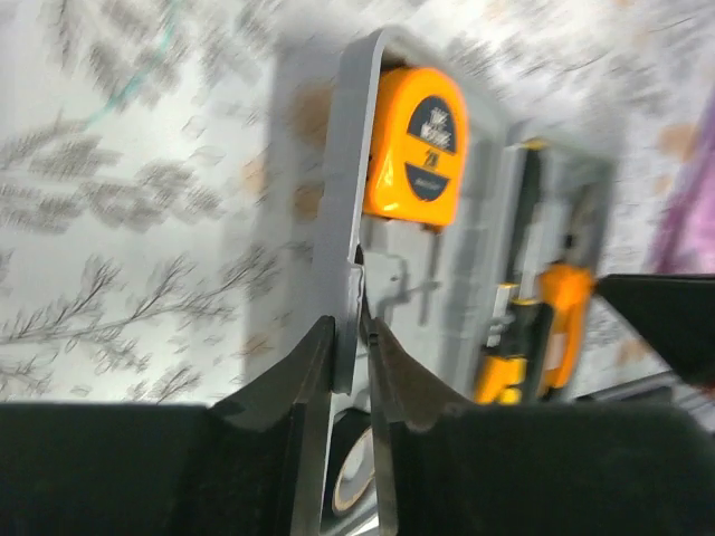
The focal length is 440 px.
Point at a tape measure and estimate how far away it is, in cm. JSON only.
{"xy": [420, 131], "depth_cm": 16.0}
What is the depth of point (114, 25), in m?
0.145
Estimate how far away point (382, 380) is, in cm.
9.2
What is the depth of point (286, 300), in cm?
20.2
